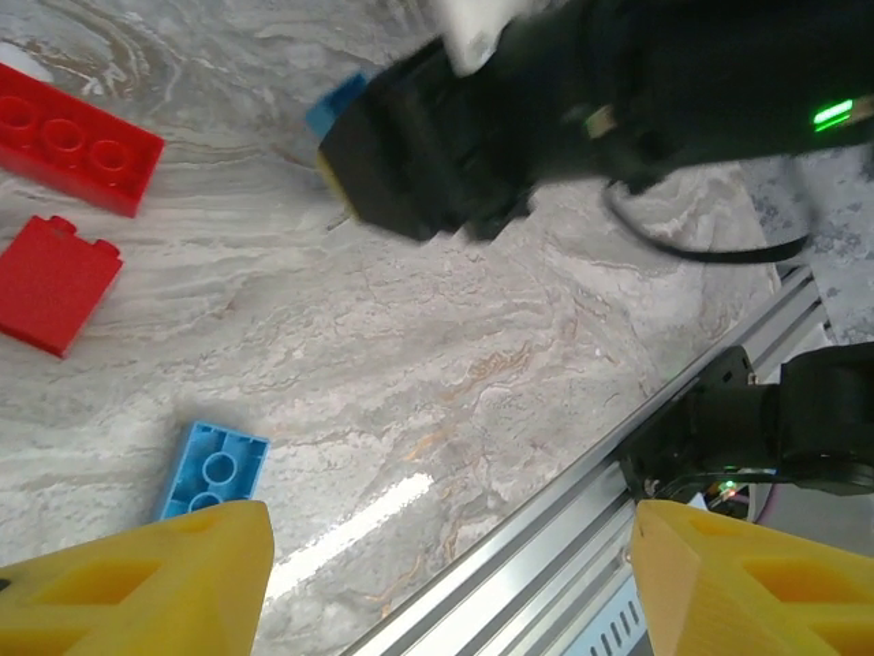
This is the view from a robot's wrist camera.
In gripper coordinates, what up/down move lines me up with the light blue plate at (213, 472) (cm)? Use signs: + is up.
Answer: -7.4
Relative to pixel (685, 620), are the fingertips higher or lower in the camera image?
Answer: higher
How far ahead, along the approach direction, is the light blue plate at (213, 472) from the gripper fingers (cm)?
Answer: 10.1
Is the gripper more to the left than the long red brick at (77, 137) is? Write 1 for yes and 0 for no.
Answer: 0
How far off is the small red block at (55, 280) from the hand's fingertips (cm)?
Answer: 17.4
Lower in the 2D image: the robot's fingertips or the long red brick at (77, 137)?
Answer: the robot's fingertips
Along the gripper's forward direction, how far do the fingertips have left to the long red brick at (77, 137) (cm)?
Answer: 14.6
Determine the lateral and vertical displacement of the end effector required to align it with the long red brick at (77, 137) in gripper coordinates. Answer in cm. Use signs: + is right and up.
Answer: (-14.5, 5.0)
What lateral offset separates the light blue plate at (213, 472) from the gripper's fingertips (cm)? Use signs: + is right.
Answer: -9.6
